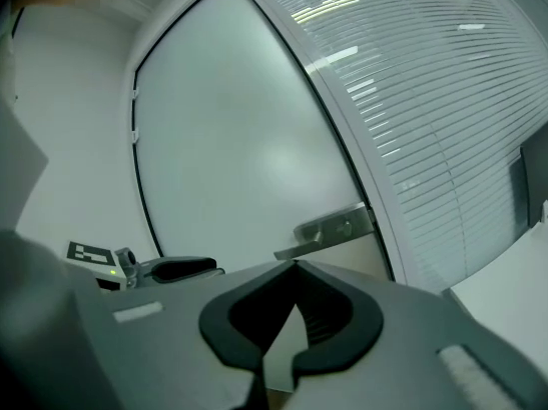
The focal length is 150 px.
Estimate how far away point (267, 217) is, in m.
0.37
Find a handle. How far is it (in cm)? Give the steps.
Pixel: (331, 231)
Edges: (318, 218), (328, 247)
Span in pixels = √((328 - 318)² + (247 - 218)²) = 31 px
Actual span ≈ 6.6 cm
Depth = focal length · actual span / span in pixels = 150 · 6.6 / 31 = 31.9 cm
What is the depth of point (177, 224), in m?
0.47
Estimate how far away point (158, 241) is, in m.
0.52
